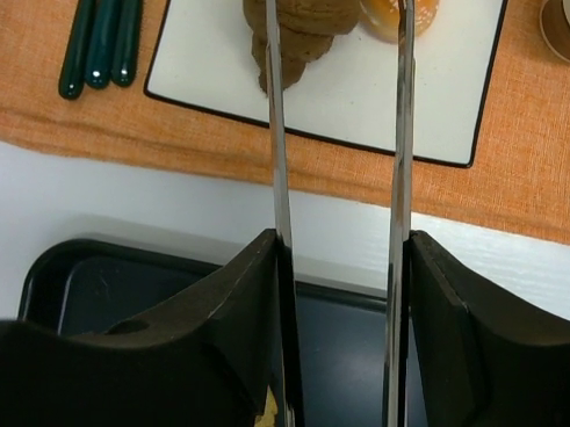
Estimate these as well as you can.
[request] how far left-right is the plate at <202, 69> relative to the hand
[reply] From here, 93 millimetres left.
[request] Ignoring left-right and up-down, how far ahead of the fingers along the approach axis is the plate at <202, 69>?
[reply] The plate at <202, 69>: 164 millimetres.
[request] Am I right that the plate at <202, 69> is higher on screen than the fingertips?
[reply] Yes.
